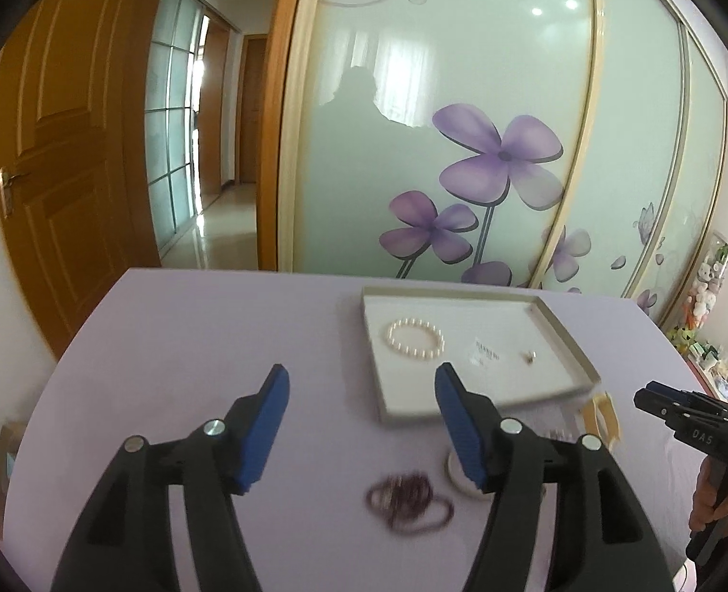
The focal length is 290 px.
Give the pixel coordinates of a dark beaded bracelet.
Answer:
(405,505)

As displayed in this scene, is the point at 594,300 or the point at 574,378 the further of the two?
the point at 594,300

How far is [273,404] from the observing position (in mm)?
95

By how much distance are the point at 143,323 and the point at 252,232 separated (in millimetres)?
2177

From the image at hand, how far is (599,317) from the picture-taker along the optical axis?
0.457 m

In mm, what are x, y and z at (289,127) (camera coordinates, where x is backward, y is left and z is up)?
(-560, 165, 374)

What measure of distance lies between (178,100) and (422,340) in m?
2.458

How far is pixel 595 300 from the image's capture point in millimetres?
513

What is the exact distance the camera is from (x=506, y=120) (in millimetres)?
596

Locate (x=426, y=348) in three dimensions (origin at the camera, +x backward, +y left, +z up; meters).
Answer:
(-0.332, -0.073, -0.061)

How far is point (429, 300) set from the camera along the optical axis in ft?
1.313

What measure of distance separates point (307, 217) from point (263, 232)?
0.382 ft

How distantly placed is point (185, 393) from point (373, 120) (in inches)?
25.10

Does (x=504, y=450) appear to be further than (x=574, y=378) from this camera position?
No

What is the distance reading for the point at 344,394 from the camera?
26.9 cm

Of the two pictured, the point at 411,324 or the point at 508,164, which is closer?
the point at 411,324

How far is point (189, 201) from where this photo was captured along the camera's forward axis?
85.82 inches

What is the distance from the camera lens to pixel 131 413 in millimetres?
198
